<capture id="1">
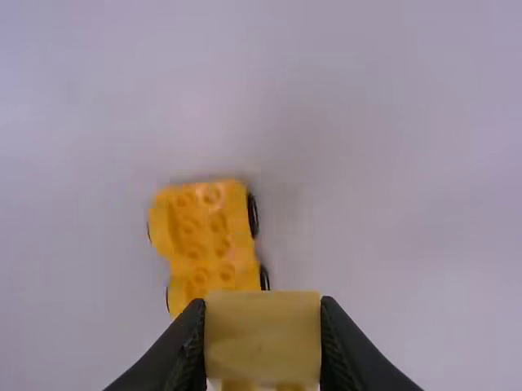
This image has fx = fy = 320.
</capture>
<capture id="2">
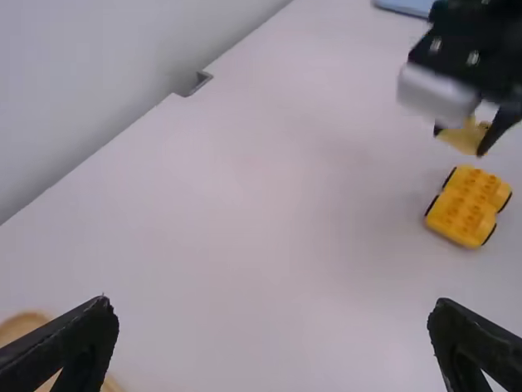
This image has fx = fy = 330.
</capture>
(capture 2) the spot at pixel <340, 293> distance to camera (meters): 0.308
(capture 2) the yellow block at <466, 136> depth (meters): 0.255
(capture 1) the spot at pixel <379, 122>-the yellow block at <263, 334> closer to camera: yellow block at <263, 334>
